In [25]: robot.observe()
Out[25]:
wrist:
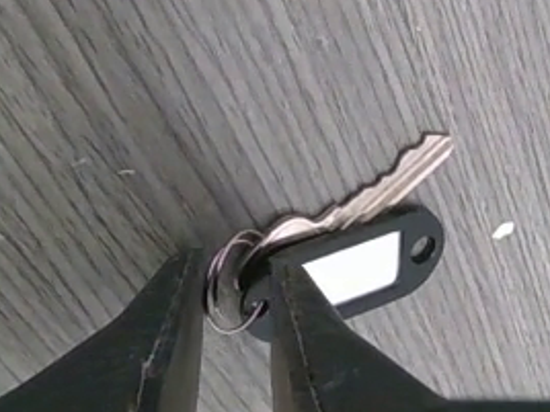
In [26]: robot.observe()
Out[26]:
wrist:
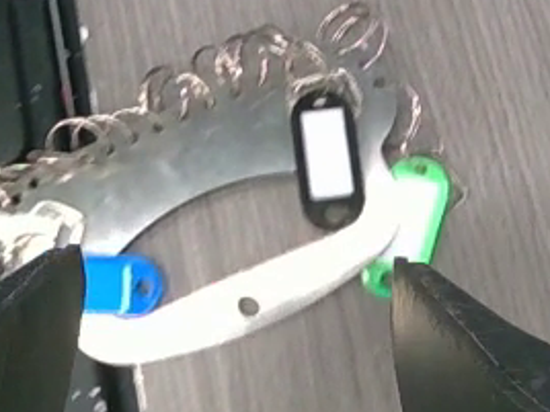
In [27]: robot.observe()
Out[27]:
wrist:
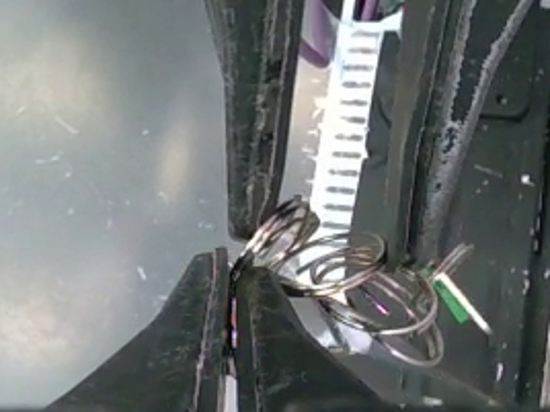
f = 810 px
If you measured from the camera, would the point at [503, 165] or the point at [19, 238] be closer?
the point at [503, 165]
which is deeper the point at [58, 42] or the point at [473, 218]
the point at [58, 42]
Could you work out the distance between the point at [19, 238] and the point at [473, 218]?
11.6 inches
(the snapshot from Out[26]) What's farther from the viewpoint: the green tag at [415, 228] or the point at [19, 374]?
the green tag at [415, 228]
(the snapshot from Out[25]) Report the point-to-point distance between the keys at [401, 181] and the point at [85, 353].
3.4 inches
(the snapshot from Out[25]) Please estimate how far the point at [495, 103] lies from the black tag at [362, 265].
1.7 inches
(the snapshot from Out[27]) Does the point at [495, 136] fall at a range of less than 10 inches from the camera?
nope
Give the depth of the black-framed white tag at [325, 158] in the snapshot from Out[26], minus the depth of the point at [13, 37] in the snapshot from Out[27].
-12.1 inches
